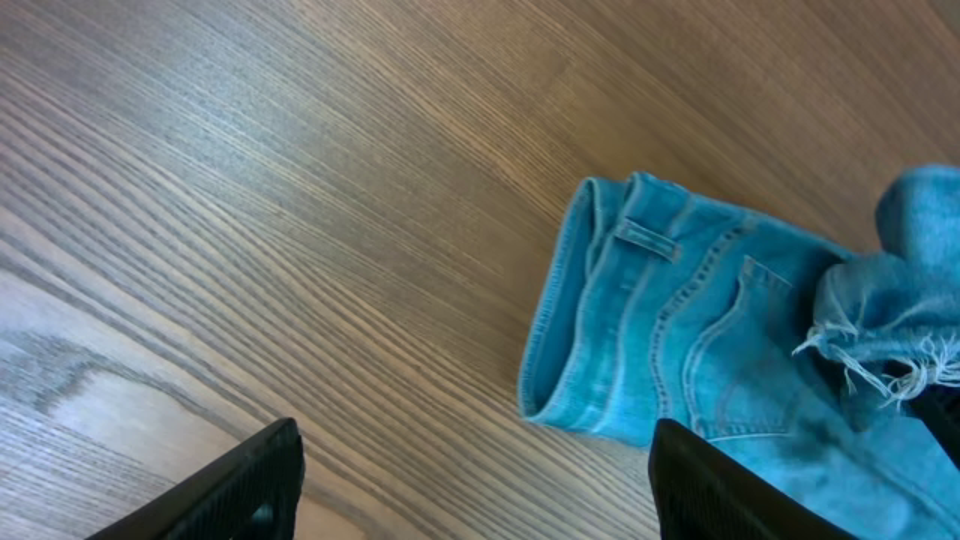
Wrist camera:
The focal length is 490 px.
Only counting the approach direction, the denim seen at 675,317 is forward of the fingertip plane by 0.191 m.
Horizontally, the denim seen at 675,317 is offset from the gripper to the right.
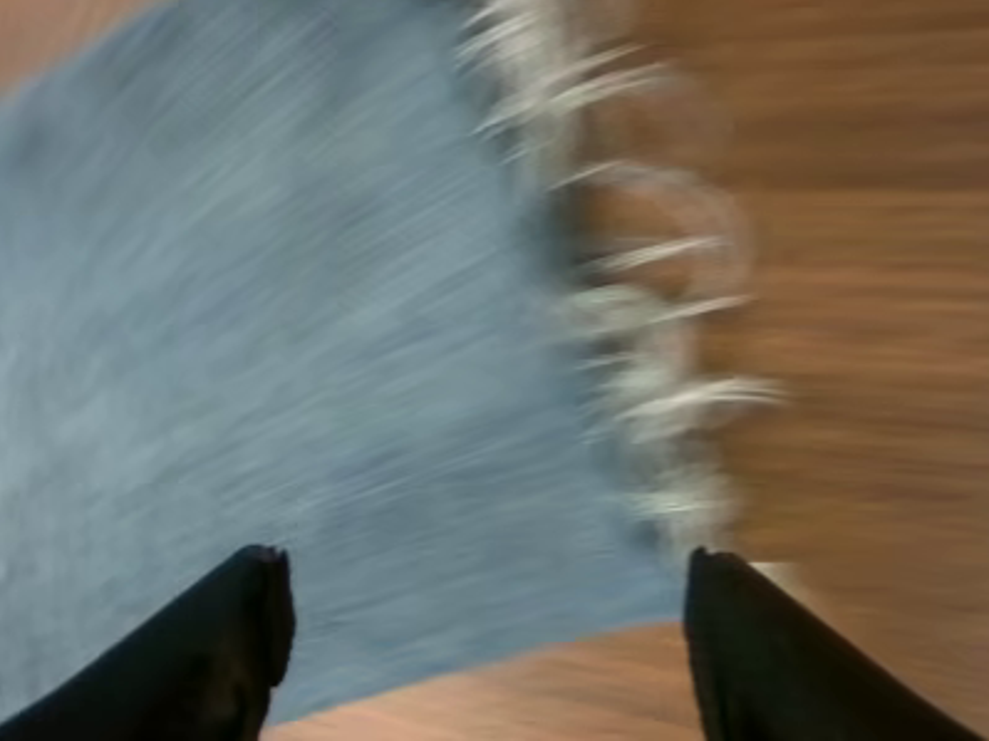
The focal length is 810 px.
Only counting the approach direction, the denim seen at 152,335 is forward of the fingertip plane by 0.096 m.
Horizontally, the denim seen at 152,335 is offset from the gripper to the left.
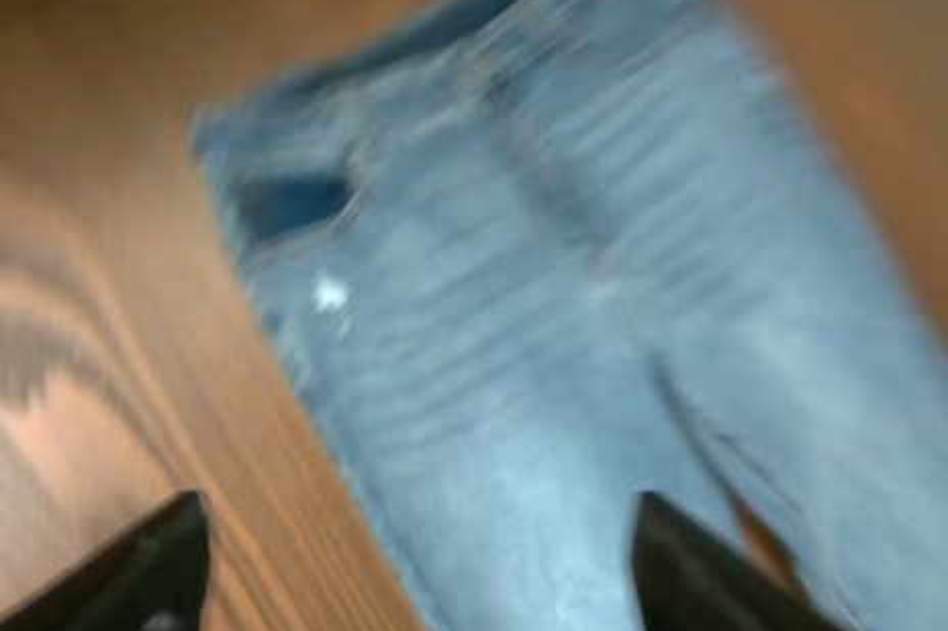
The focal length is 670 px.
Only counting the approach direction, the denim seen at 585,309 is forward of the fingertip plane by 0.349 m.
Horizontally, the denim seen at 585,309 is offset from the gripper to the right.
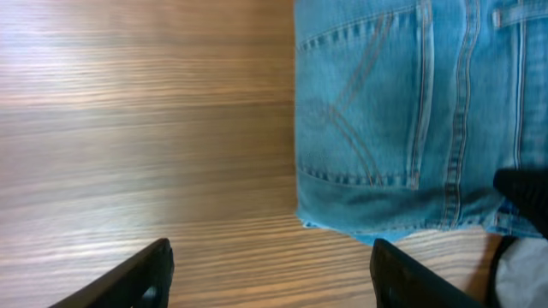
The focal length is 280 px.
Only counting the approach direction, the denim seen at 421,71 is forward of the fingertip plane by 0.174 m.
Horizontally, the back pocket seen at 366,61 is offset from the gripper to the right.
